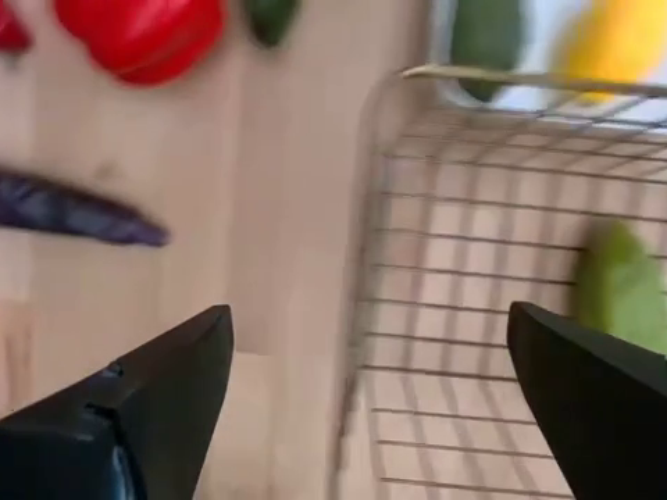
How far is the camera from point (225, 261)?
321 millimetres

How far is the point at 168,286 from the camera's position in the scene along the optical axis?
32.3 cm

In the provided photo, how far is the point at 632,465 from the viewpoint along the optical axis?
0.069 m

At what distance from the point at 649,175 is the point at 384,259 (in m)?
0.190

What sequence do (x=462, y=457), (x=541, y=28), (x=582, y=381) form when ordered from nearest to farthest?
(x=582, y=381)
(x=541, y=28)
(x=462, y=457)

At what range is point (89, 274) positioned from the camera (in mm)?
322

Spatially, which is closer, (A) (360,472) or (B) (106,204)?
(B) (106,204)

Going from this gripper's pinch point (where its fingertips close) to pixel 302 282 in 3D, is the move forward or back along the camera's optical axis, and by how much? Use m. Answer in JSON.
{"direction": "forward", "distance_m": 0.214}

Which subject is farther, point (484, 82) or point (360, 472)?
point (360, 472)

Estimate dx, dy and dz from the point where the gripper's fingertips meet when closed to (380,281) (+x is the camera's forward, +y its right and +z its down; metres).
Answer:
(0.213, 0.024, 0.004)

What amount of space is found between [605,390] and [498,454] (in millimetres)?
308

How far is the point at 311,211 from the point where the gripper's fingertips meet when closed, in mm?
212

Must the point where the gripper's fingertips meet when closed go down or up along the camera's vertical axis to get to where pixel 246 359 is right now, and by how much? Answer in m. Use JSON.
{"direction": "down", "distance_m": 0.062}

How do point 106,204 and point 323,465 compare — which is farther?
point 323,465

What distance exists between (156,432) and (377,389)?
282 millimetres

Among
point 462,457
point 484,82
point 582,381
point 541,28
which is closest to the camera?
point 582,381

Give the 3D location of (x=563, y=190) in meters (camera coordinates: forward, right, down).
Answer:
(0.313, 0.158, -0.041)

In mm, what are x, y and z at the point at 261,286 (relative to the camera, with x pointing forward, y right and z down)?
(324, -51, 26)

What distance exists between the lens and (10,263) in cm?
32.0

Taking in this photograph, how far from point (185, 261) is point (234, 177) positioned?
0.229ft

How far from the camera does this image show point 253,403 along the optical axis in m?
0.337

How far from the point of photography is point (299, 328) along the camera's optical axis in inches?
12.93

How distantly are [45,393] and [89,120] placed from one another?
207 mm

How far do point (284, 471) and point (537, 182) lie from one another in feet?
0.924

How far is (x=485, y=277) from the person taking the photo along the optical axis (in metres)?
0.323

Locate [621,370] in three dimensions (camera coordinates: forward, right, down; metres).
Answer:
(0.071, 0.045, 0.019)

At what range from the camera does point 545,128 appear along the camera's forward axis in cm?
30.5
